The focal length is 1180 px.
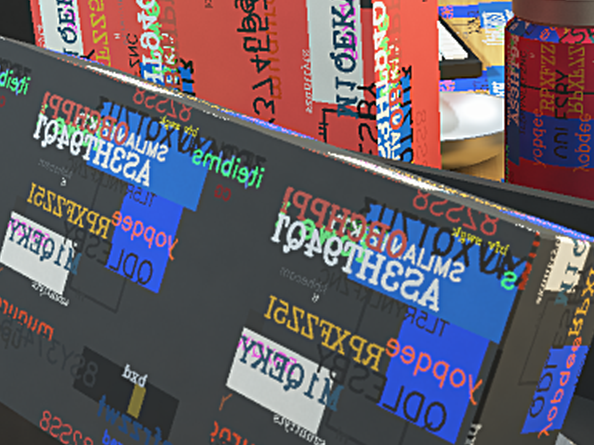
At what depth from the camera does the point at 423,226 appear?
236 millimetres

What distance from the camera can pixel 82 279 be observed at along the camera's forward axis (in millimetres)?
294

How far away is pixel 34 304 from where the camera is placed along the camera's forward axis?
304mm

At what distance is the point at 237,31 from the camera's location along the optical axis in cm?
50.7

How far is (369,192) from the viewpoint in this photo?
0.244 metres

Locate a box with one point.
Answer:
(261, 333)

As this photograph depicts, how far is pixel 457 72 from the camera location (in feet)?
2.846
